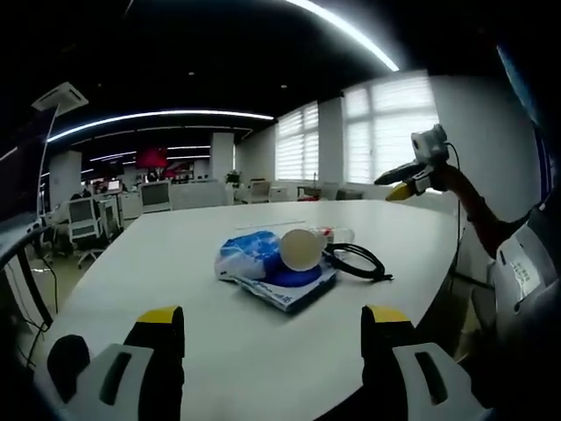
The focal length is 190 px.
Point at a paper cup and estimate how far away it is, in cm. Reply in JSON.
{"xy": [301, 248], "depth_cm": 30.7}
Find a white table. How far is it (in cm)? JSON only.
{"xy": [175, 263], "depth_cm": 35.8}
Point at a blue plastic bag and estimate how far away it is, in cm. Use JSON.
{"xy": [248, 254], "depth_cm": 28.1}
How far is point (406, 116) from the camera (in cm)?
173.1
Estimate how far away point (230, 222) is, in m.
0.747
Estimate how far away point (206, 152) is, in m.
5.610
